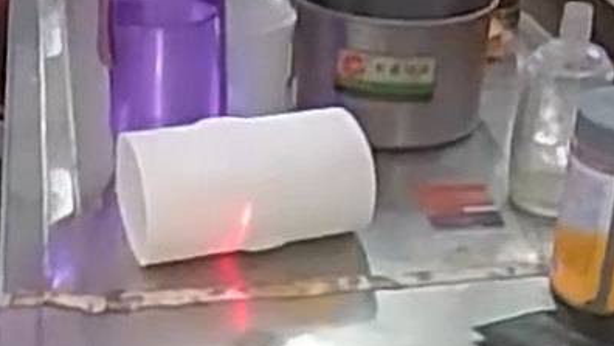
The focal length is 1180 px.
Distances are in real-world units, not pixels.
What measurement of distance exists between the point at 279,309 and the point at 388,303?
0.057m

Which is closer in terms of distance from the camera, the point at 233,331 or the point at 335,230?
the point at 233,331

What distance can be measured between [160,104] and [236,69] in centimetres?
5.5

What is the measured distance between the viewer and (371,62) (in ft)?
2.430

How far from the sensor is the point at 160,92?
0.736 m

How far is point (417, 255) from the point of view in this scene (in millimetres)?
675

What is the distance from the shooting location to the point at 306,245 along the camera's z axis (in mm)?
665

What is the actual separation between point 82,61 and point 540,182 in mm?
548

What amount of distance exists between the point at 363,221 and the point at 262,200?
2.39 inches

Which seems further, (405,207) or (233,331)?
(405,207)

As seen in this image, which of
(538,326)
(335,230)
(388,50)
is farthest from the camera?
(388,50)

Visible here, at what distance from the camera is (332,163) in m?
0.651

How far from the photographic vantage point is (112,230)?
748mm

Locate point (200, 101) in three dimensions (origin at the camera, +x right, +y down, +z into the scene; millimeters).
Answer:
(-68, -46, 756)

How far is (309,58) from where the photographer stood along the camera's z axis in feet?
3.101

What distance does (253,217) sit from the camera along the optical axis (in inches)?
25.13

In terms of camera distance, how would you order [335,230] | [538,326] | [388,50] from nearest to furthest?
[538,326] → [335,230] → [388,50]

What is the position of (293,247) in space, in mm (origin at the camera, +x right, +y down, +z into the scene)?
(-7, 41, 662)

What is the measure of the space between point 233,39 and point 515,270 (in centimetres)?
23.0

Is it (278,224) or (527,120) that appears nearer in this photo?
(278,224)

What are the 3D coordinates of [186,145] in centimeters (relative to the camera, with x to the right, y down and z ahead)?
(-6.6, -1.5, 65.3)

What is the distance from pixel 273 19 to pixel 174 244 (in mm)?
175

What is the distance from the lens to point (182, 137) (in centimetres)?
65.5
